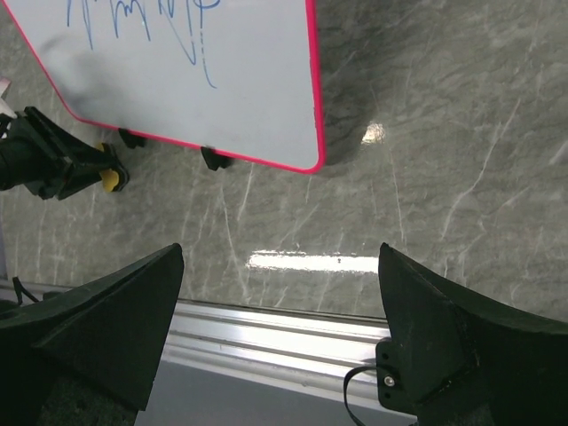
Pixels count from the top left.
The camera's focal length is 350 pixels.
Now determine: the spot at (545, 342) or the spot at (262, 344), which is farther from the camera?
spot at (262, 344)
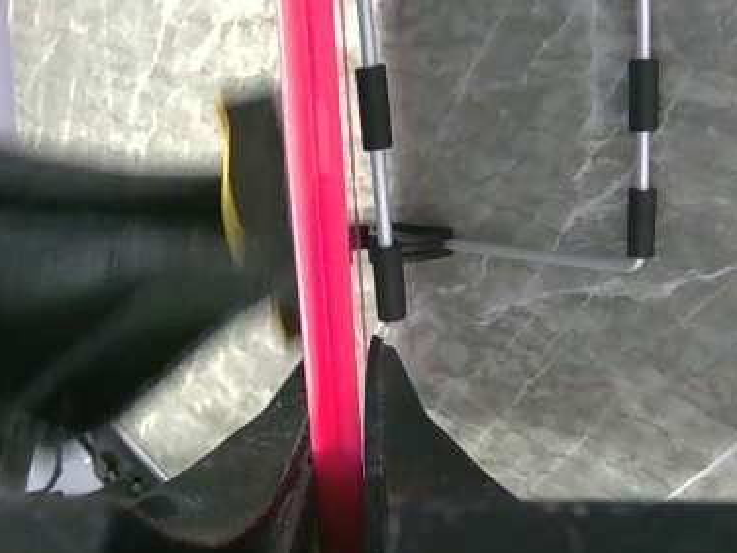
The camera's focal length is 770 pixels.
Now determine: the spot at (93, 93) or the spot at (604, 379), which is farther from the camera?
spot at (93, 93)
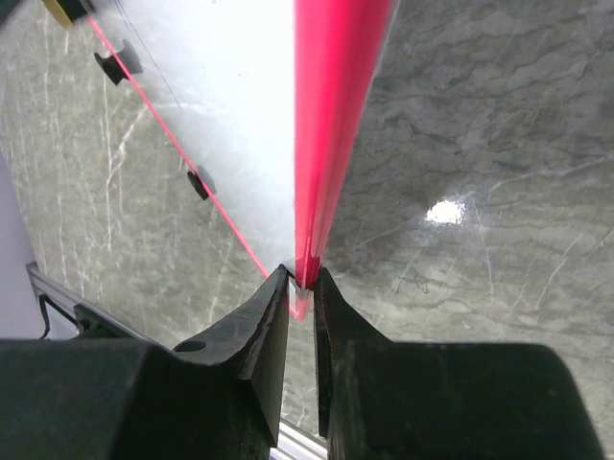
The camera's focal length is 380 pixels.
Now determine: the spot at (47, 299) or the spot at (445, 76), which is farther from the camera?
spot at (47, 299)
